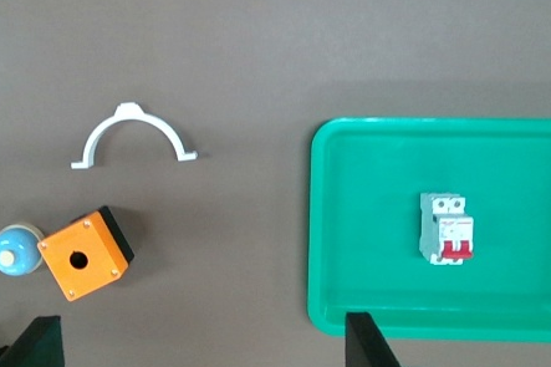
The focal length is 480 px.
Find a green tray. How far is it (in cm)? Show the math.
Pixel: (532, 176)
Endpoints: (457, 338), (462, 119)
Apparent size = sqrt((462 - 457)^2 + (338 - 119)^2) = 219 px
Real size: about 25.9 cm
Depth = focal length * real size / apparent size = 480 * 25.9 / 219 = 56.8 cm
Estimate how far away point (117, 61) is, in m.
0.574
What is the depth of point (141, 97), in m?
0.578
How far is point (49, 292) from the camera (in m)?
0.620
